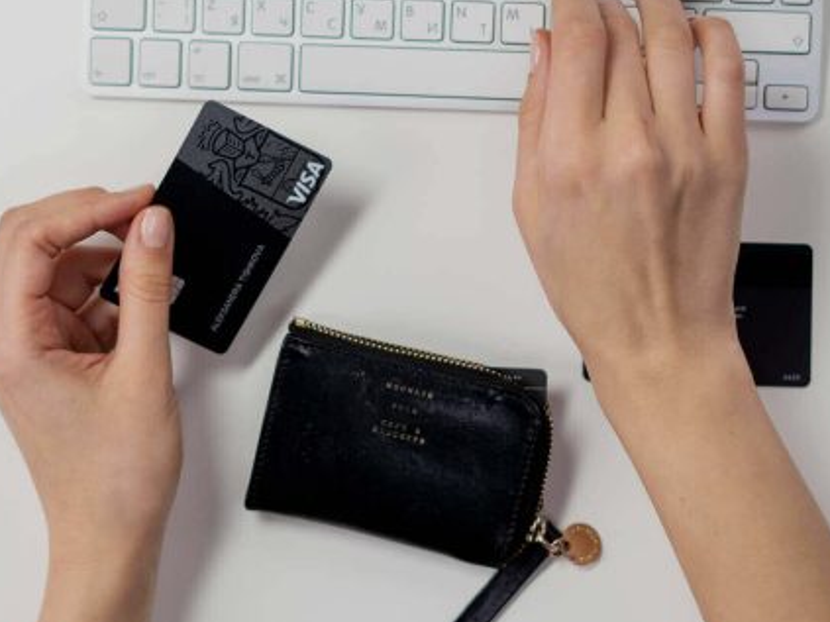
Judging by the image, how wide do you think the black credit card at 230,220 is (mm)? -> 54 mm
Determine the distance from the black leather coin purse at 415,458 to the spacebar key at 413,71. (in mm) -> 147 mm
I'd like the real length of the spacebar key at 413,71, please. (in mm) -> 86 mm
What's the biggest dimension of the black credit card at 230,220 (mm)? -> 86 mm
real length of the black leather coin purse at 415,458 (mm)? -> 140 mm
